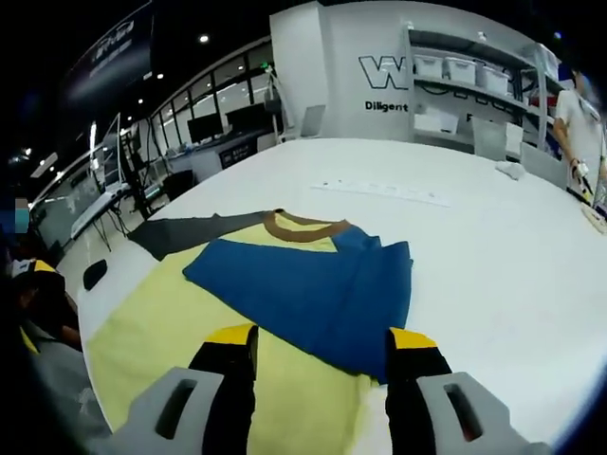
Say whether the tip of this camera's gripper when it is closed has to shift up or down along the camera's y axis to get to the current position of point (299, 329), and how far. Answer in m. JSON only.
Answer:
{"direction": "down", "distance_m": 0.027}

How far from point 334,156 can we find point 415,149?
35.0 centimetres

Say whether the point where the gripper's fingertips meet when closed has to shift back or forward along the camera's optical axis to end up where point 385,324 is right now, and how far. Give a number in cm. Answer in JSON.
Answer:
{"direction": "forward", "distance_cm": 2.3}

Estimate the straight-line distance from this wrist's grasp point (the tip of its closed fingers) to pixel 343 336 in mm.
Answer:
41

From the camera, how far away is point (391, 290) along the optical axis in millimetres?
172

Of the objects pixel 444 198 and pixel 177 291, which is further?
pixel 444 198

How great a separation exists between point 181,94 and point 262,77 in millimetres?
2653

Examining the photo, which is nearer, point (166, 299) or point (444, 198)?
point (166, 299)

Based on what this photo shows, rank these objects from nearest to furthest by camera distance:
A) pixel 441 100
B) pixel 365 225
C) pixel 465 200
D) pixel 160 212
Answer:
pixel 365 225, pixel 465 200, pixel 160 212, pixel 441 100

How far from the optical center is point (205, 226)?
342mm

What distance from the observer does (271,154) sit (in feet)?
2.498

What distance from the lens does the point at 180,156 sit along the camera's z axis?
1980mm

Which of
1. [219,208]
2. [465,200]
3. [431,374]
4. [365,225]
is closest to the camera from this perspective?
[431,374]

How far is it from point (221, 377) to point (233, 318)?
0.144m

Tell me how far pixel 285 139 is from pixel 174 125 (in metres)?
4.172

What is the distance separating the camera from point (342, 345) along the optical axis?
5.79 inches

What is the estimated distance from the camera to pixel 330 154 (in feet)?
2.097

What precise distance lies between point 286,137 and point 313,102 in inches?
22.20

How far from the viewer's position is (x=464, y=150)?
164.6 centimetres

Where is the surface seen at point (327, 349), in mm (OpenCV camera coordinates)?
(10, 92, 147)

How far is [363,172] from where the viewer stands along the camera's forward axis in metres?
0.473

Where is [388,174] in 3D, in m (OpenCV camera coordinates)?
(0.178, -0.152, 0.449)

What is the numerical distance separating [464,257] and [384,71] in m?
2.533

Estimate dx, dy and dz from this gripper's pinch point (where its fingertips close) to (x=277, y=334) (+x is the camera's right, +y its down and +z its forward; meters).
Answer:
(-0.046, 0.033, 0.038)

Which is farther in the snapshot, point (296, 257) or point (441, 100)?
point (441, 100)

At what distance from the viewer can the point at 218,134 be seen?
2.440m

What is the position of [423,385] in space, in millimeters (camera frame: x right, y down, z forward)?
(37, 50, 47)
